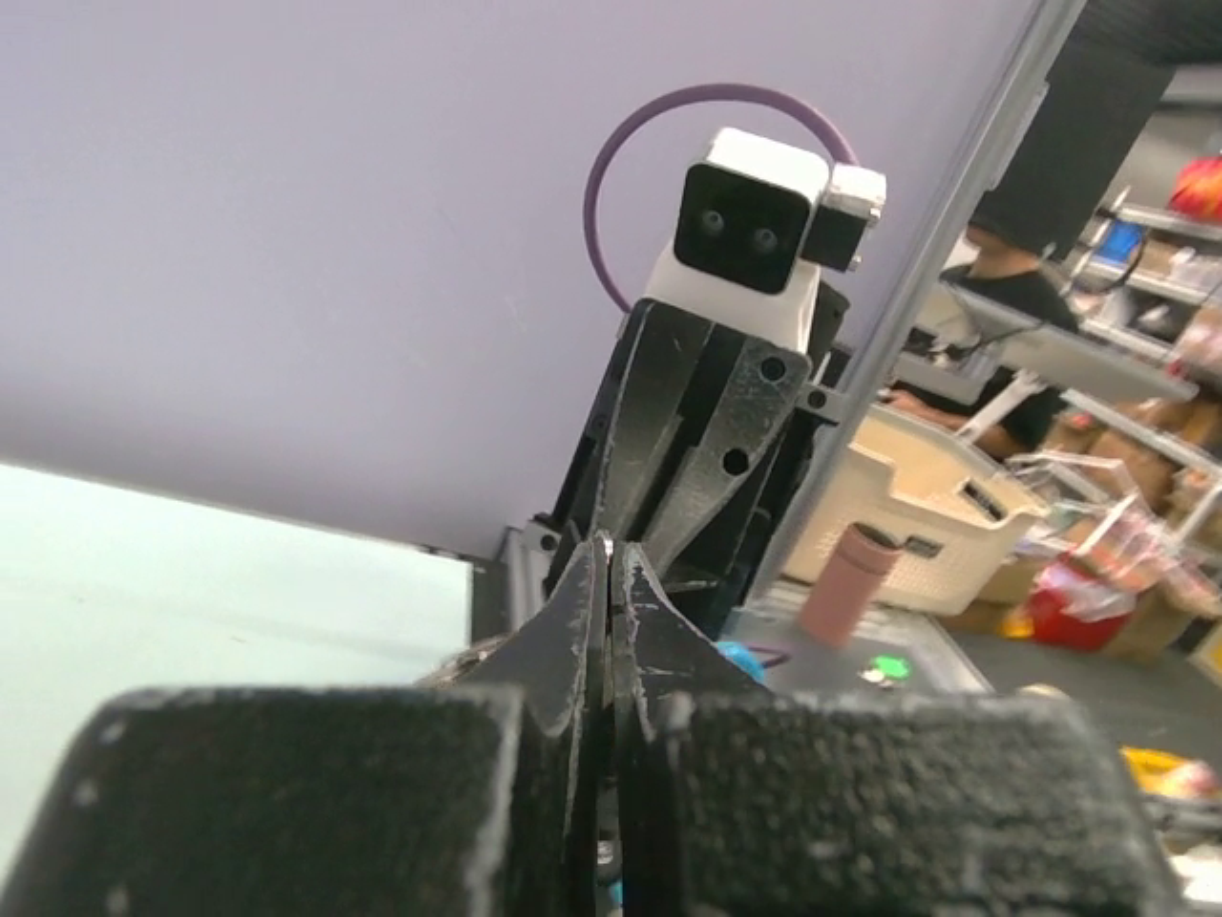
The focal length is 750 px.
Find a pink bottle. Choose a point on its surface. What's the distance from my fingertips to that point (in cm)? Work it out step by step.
Where the fingertips would meet: pixel (608, 553), depth ≈ 14.9 cm
Pink bottle: pixel (863, 558), depth ≈ 80.4 cm
Forward = object depth − fingertip depth = 80.4 − 14.9 = 65.5 cm
Right of the fingertips ≈ 26.8 cm
Down from the fingertips ≈ 8.4 cm
Distance = √(forward² + right² + down²) = √(65.5² + 26.8² + 8.4²) = 71.3 cm
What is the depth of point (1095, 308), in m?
4.062
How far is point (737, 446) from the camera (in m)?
0.221
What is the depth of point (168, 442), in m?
0.719
